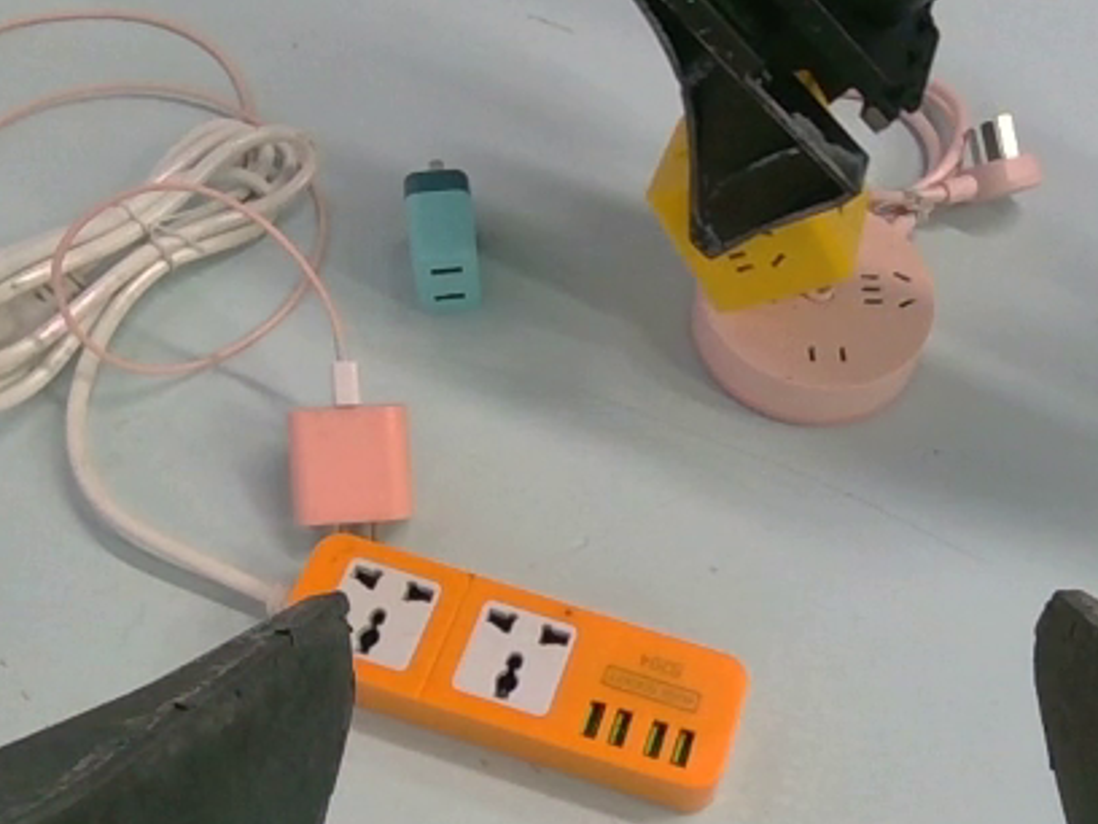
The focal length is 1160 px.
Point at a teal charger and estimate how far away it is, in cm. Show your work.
Location: (440, 203)
Edges: (434, 162), (450, 307)
Apparent span = sqrt((450 - 434)^2 + (307 - 162)^2) = 146 px
Physical span ≈ 5.9 cm
Depth = focal length * physical span / apparent span = 1160 * 5.9 / 146 = 46.9 cm
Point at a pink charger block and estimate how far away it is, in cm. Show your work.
Location: (343, 442)
Edges: (292, 469), (410, 460)
Apparent span = sqrt((410 - 292)^2 + (469 - 460)^2) = 118 px
Physical span ≈ 4.2 cm
Depth = focal length * physical span / apparent span = 1160 * 4.2 / 118 = 41.3 cm
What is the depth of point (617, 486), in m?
0.464
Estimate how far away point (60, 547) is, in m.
0.426
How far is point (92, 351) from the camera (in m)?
0.445
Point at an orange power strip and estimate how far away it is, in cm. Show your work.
Location: (501, 666)
Edges: (488, 744), (536, 596)
Apparent span = sqrt((536 - 488)^2 + (744 - 596)^2) = 156 px
Physical span ≈ 5.3 cm
Depth = focal length * physical span / apparent span = 1160 * 5.3 / 156 = 39.4 cm
